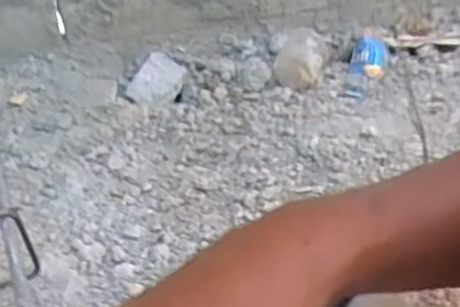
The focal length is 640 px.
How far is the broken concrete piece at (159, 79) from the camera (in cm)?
102.7
